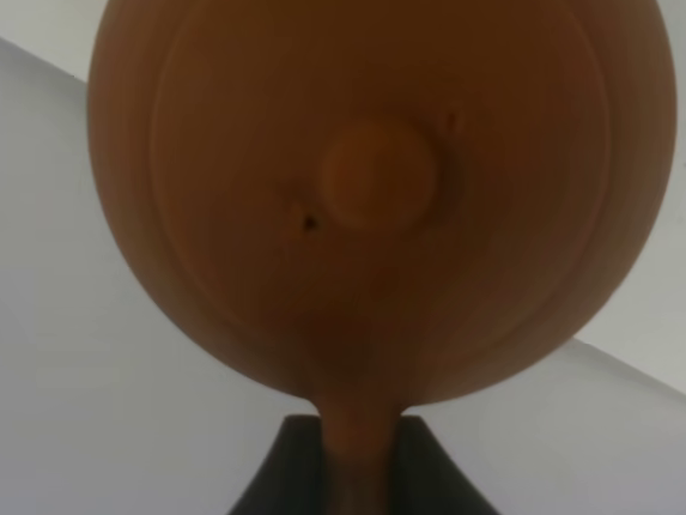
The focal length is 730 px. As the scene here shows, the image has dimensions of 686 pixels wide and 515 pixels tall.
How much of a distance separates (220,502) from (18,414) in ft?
0.305

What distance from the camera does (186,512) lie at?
1.064 feet

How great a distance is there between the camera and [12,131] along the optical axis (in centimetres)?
25.8

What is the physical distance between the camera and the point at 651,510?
0.331 m

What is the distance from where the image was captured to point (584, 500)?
32.8cm

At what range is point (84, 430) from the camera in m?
0.310

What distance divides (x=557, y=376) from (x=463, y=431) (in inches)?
1.80

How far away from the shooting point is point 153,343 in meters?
0.300

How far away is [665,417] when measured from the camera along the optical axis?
317 millimetres

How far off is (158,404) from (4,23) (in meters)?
0.159

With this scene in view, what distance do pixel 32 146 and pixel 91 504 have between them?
0.523ft

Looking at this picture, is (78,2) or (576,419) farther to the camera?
(576,419)

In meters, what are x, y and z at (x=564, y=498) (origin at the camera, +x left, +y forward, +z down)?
(-0.098, 0.327, 0.107)

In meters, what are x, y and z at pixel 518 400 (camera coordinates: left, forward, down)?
(-0.074, 0.310, 0.060)

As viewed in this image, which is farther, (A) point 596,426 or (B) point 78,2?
(A) point 596,426

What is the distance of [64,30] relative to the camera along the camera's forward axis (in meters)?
0.232

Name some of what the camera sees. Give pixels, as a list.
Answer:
- brown teapot [377,176]
